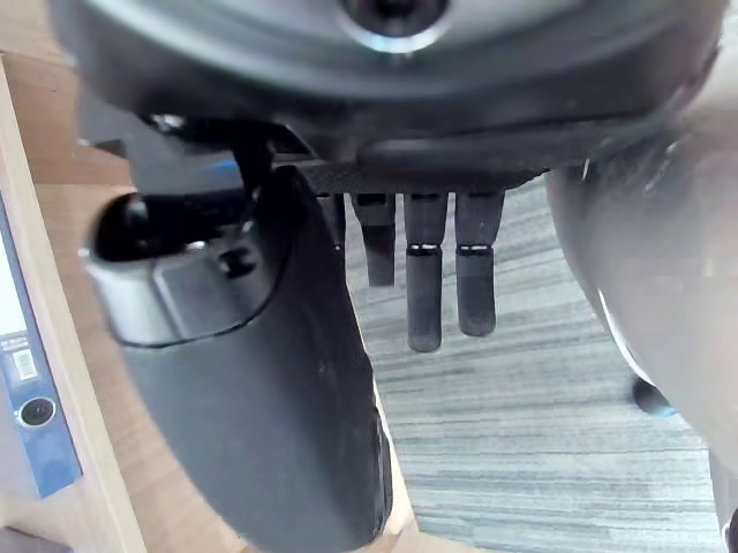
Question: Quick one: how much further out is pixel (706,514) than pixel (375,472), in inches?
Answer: I'd say 17.2 inches.

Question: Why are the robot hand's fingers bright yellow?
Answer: They aren't; they are dark grey or black.

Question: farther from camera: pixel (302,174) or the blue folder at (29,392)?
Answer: Looks like the blue folder at (29,392).

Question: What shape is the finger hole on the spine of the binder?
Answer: Round

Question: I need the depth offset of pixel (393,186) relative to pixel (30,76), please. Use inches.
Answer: -11.0 inches.

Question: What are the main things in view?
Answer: Robot hand, blue binder, striped grey rug, wood surfaces

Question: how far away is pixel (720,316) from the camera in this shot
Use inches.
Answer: Pixel (720,316) sits about 2.9 inches away.

